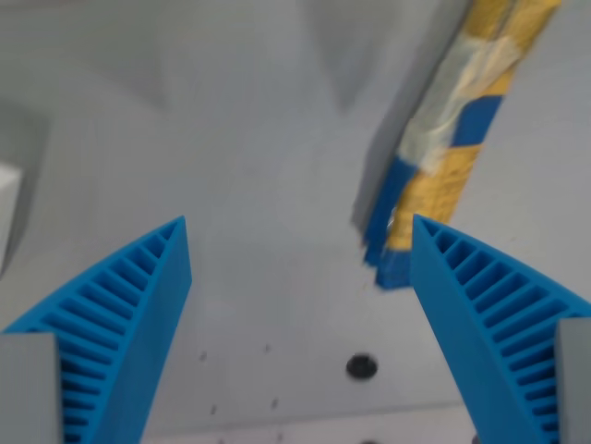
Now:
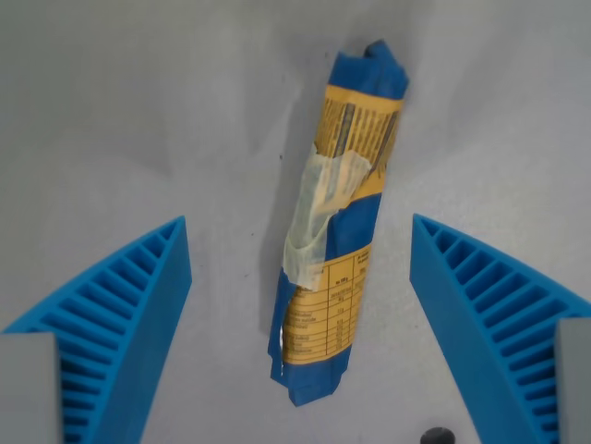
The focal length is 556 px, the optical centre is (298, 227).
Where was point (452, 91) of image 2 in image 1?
[585, 11]
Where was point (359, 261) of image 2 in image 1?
[471, 158]
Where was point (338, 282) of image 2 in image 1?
[451, 173]
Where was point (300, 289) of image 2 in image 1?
[420, 172]
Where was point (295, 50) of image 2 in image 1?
out of view
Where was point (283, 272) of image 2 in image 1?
[398, 157]
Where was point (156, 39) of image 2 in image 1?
out of view
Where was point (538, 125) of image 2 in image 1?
out of view
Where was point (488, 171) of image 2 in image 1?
out of view
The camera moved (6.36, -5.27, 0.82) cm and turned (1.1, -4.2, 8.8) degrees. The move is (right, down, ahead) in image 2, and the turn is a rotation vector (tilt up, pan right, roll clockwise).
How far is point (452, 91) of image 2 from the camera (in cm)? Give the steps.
Match in image 1: (585, 11)
Lens distortion: small
With the camera's turn undone = (585, 11) rotated by (-1.1, 4.2, -8.8) degrees = (598, -31)
Parallax in x = 598 - 452 = 146 px
Pixels from centre = 598 - 298 = 300 px
Depth = (focal length × move right - pixels from centre × move ahead) / parallax = (556 × 6.36 - 300 × 0.82) / 146 = (3536.16 - 246) / 146 = 3290.16 / 146 = 22.5 cm
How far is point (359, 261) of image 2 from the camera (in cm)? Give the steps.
Match in image 1: (471, 158)
Lens distortion: small
With the camera's turn undone = (471, 158) rotated by (-1.1, 4.2, -8.8) degrees = (504, 138)
Parallax in x = 504 - 359 = 145 px
Pixels from centre = 504 - 298 = 206 px
Depth = (focal length × move right - pixels from centre × move ahead) / parallax = (556 × 6.36 - 206 × 0.82) / 145 = (3536.16 - 168.92) / 145 = 3367.24 / 145 = 23.2 cm
